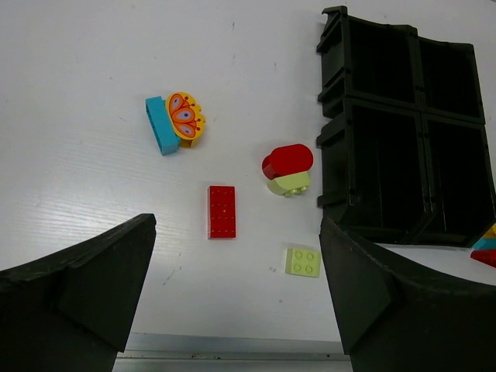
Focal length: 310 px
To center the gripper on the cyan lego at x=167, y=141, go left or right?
Left.
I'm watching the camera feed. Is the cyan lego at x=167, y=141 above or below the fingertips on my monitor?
Above.
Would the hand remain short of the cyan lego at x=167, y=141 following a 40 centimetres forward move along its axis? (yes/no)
No.
